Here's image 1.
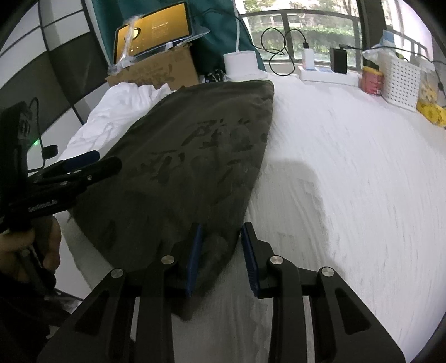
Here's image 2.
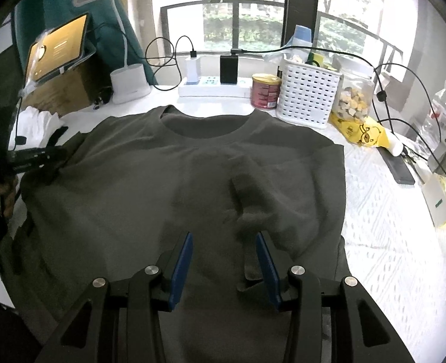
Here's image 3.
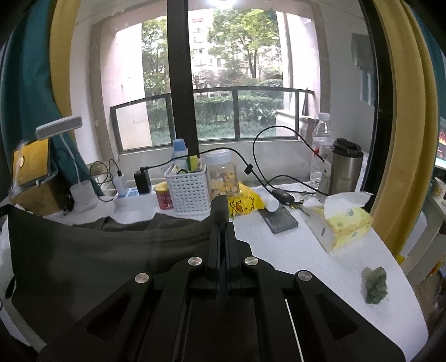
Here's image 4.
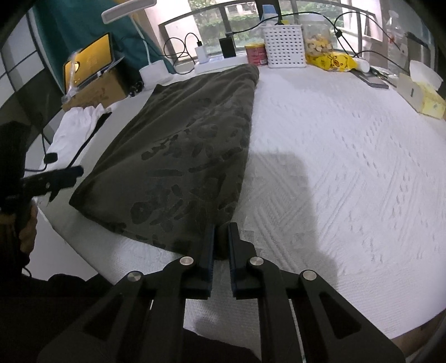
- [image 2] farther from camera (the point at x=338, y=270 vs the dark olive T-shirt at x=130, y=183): the dark olive T-shirt at x=130, y=183
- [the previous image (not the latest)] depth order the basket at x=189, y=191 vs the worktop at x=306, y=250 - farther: the basket
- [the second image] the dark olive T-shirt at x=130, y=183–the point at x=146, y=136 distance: 90 millimeters
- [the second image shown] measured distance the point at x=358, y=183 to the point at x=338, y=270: 145 millimeters
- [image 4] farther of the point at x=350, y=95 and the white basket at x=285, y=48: the white basket at x=285, y=48
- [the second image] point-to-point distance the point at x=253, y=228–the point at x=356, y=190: 166 millimeters
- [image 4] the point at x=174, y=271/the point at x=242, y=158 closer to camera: the point at x=174, y=271
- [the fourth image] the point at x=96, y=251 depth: 152 millimeters
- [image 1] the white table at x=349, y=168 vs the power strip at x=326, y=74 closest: the white table
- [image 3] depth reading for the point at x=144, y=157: 1848 millimeters
